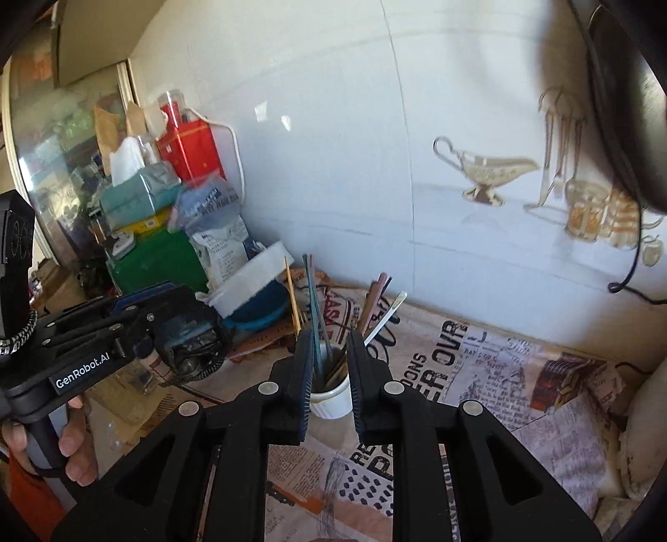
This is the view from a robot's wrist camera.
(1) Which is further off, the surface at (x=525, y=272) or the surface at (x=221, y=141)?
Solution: the surface at (x=221, y=141)
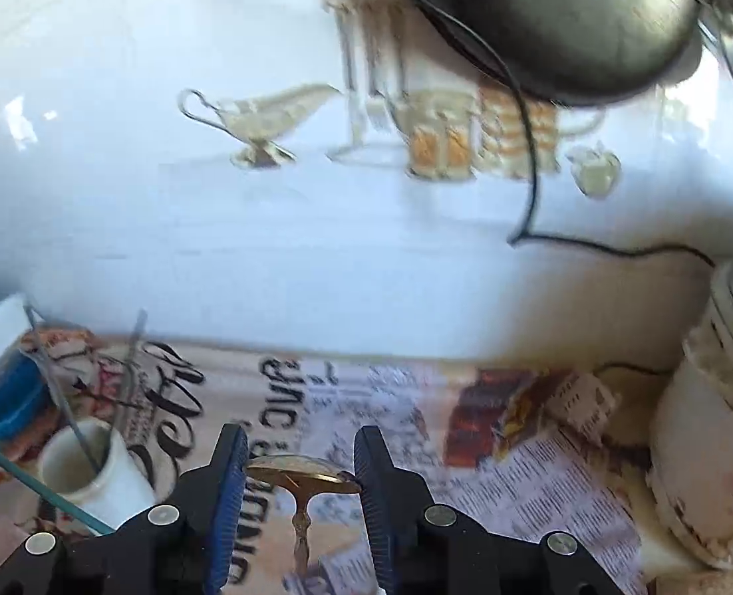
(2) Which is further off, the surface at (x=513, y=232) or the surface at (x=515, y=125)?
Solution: the surface at (x=513, y=232)
